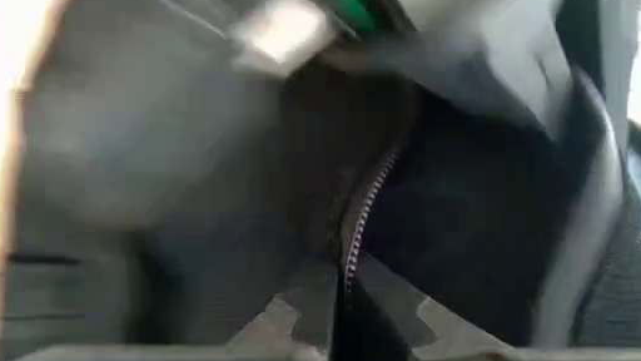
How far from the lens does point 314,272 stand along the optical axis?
0.279ft

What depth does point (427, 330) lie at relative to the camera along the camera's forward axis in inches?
2.48

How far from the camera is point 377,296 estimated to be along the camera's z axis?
0.075 metres

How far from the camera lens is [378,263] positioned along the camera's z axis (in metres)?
0.091

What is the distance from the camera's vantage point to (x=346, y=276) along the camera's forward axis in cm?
8.6

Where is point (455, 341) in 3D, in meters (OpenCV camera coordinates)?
(0.020, 0.024, 0.060)

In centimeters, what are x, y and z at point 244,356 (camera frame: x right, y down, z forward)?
(-0.6, 1.5, 3.3)

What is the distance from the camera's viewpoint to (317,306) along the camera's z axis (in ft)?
0.229

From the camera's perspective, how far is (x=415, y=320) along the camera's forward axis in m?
0.066

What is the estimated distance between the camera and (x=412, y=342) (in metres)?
0.059

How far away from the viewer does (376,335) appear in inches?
2.89
